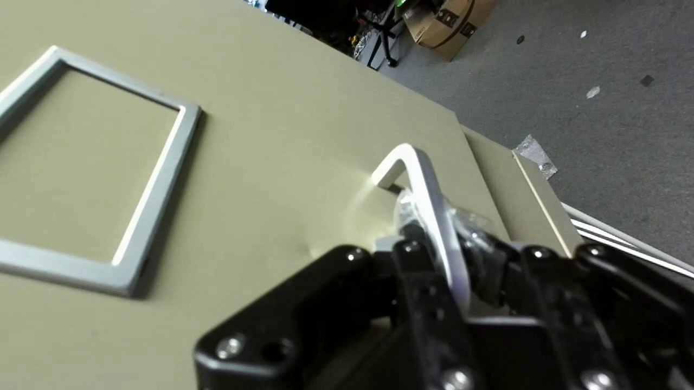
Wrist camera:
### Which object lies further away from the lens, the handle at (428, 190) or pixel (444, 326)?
handle at (428, 190)

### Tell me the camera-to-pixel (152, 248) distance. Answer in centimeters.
12.3

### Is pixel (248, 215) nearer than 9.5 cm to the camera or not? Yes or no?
No.

